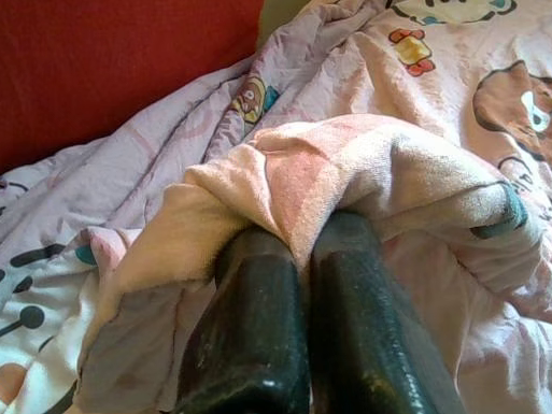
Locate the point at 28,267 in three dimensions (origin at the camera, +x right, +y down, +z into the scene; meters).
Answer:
(-0.215, 0.052, 0.374)

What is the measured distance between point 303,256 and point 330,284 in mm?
11

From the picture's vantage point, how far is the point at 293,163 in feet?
0.29

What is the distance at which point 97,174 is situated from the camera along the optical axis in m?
0.44

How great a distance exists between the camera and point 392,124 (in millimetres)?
104

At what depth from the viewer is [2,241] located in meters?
0.39

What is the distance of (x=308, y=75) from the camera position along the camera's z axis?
626mm

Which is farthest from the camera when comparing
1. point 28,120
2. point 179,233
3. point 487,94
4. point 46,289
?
point 487,94

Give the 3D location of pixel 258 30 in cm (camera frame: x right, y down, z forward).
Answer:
(-2.8, -27.1, 66.9)

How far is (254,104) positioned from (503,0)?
51.7 centimetres

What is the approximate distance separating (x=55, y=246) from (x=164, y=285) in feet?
1.12

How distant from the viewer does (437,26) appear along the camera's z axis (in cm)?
71.0

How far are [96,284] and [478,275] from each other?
315 mm

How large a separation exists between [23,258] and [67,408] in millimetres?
136

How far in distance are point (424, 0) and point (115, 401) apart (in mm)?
822

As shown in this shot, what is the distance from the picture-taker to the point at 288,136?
0.10 metres

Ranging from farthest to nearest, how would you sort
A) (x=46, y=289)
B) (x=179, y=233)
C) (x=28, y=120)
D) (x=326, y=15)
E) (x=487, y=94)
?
(x=326, y=15) → (x=487, y=94) → (x=28, y=120) → (x=46, y=289) → (x=179, y=233)

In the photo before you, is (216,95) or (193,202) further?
(216,95)

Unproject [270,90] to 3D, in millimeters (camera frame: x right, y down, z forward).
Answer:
(-9, -159, 597)

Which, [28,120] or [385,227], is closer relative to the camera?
[385,227]

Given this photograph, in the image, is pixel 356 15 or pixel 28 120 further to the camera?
pixel 356 15

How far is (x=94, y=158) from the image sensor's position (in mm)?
452

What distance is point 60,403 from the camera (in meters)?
0.32
